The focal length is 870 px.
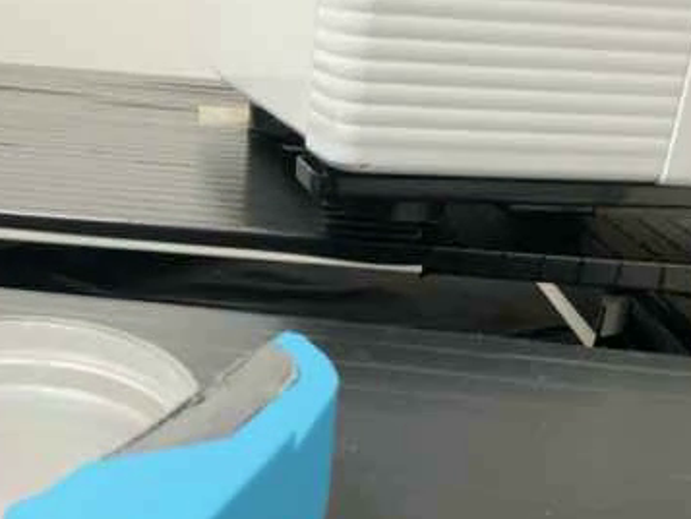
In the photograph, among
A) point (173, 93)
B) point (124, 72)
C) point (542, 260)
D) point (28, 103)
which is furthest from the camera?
point (124, 72)

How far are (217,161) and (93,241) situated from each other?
0.510 feet

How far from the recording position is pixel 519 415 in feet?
0.751

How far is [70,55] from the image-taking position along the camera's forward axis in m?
0.978

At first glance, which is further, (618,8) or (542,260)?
(542,260)

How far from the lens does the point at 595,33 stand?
305mm

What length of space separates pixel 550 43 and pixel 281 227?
0.461 feet

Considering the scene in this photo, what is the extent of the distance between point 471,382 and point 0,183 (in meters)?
0.272

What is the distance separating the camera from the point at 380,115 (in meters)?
0.298

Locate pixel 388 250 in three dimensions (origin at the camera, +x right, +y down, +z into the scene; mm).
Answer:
(18, -4, 378)

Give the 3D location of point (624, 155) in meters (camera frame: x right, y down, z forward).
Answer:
(0.098, -0.037, 0.324)

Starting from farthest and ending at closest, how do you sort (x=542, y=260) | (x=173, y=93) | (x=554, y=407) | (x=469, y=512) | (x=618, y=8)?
(x=173, y=93) > (x=542, y=260) > (x=618, y=8) > (x=554, y=407) > (x=469, y=512)

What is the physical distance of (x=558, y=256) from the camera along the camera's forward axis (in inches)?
14.85

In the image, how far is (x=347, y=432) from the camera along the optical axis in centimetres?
21.0

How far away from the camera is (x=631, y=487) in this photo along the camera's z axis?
202mm

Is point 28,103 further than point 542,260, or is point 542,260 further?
point 28,103

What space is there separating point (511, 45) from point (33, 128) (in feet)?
1.214

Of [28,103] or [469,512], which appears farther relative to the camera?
[28,103]

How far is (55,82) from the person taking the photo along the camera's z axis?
2.637 feet

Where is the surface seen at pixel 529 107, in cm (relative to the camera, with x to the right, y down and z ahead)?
(6.3, -5.2, 31.0)

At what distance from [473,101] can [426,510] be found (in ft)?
0.535

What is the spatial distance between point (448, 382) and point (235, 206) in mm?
199

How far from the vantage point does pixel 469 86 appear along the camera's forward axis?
30.2cm
